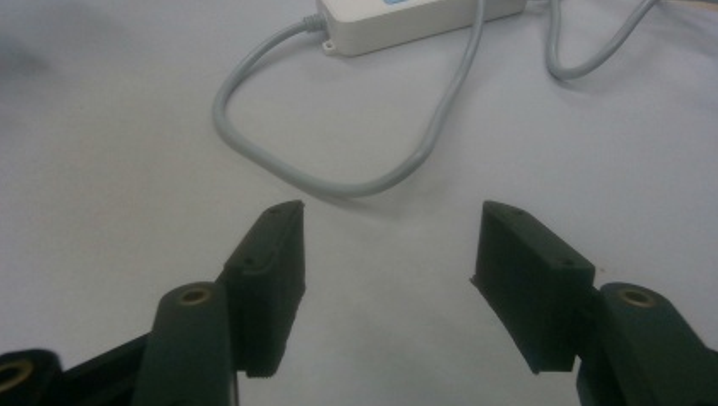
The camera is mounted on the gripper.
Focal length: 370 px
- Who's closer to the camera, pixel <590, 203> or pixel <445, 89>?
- Pixel <590, 203> is closer to the camera.
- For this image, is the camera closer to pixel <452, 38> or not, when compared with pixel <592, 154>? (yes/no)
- No.
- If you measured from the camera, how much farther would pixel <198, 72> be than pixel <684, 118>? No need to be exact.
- It's 6 cm deeper.
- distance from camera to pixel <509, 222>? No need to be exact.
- That's 9 cm.
